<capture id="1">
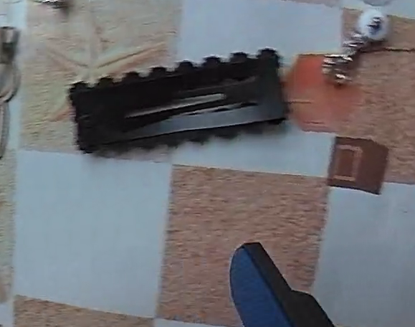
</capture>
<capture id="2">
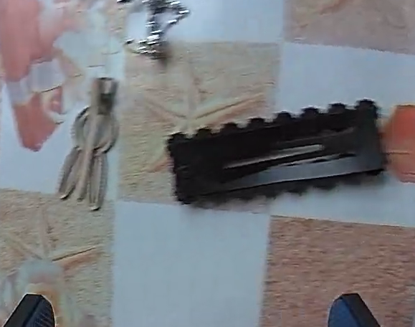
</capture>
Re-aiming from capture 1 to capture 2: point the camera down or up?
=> up
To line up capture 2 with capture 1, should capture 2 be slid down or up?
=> up
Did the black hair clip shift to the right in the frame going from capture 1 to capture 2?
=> yes
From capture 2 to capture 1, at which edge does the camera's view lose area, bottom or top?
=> top
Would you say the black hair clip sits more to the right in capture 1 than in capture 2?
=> no
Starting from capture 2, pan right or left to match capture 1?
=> right
